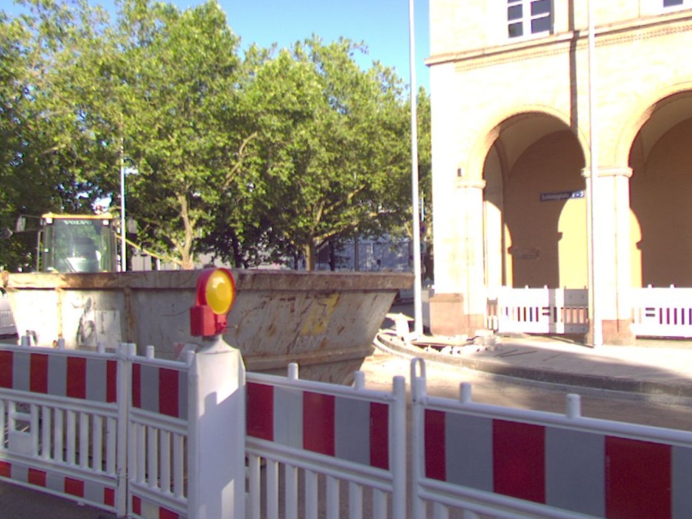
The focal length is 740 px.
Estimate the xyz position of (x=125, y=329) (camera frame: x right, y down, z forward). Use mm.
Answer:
(-1664, 511, 5521)

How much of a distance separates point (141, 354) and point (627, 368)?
27.4 ft

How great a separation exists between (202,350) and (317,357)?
37.5 inches

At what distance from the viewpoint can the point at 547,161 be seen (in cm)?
1807

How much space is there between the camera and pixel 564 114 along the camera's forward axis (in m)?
14.7

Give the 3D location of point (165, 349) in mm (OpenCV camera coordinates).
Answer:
(-1300, 628, 5254)

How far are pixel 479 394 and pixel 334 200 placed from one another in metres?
41.9

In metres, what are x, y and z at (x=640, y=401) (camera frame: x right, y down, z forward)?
(3.95, 1.85, 9.92)

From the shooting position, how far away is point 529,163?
18.3m

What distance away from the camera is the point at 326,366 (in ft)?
19.1

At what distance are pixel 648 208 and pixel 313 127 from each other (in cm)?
2119

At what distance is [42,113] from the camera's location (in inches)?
1180

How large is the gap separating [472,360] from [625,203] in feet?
14.7

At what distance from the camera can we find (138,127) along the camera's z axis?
1193 inches

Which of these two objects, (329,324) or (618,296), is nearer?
(329,324)

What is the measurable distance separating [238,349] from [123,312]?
3.78 feet

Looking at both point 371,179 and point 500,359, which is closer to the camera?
point 500,359

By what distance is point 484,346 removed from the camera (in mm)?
13975

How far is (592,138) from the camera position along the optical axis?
14.3m

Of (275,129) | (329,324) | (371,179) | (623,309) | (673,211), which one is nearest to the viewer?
(329,324)

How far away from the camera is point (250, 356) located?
5122 mm

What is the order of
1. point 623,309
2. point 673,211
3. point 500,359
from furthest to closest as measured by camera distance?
point 673,211
point 623,309
point 500,359

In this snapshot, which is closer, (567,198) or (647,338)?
(647,338)
